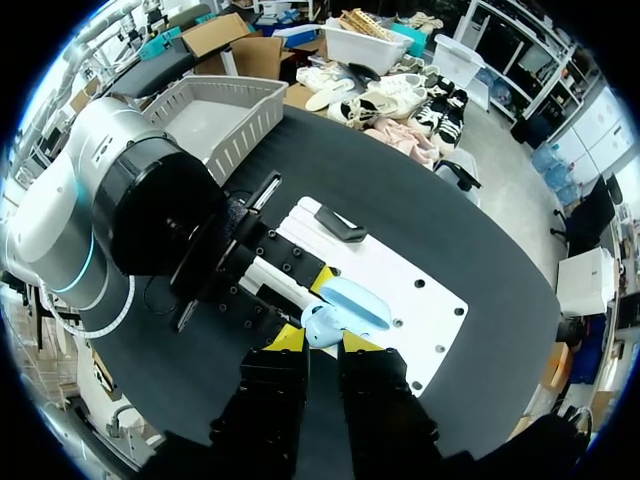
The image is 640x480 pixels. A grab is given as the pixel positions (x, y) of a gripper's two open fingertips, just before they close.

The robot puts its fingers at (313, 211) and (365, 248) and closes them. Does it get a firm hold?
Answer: Yes

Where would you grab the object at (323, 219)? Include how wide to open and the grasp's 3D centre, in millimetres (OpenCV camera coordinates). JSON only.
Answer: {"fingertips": [[329, 243], [346, 218]], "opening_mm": 42, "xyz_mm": [18, -27, 272]}

